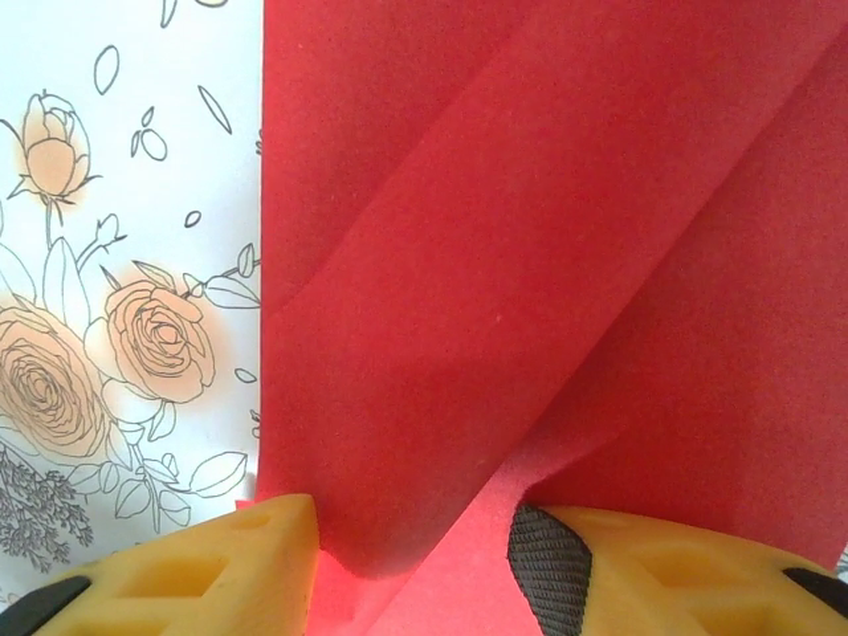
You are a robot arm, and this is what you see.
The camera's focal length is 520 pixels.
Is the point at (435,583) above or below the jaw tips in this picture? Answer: below
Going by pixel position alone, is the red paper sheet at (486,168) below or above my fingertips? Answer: above
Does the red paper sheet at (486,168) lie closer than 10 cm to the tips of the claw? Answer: yes
